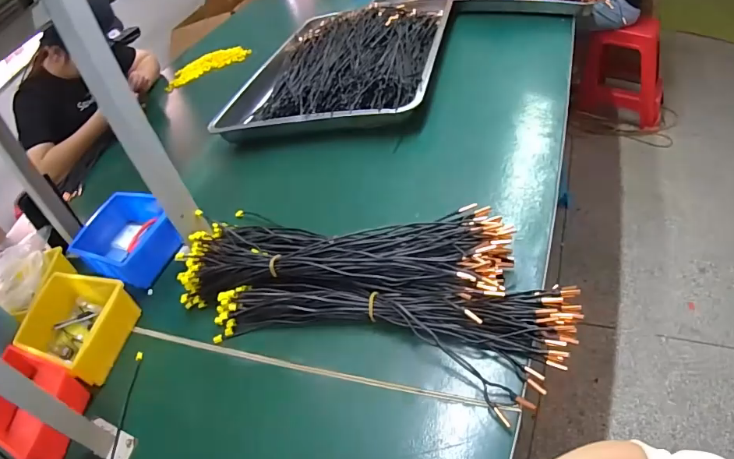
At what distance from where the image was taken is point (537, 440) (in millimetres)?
1054

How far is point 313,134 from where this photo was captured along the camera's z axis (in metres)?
0.77

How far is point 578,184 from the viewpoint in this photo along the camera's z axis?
161.2 centimetres

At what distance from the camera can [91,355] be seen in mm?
518

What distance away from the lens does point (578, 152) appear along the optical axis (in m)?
1.73

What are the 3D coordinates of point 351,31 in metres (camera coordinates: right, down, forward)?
(-0.039, -0.406, 0.921)

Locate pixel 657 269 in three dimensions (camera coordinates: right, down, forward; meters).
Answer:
(0.893, 0.088, 1.290)

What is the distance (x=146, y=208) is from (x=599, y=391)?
1.13 m

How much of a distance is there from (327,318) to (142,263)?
1.100ft

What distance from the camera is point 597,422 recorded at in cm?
103.6

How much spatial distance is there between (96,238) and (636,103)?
2109 millimetres

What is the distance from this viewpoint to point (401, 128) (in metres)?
0.74

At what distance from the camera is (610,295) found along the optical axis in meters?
1.29

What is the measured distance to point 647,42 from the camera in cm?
157.0

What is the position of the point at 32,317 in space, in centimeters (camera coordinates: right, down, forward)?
(-52.1, 10.1, 60.3)

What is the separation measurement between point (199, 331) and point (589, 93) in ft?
6.09

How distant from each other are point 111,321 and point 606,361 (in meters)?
1.17
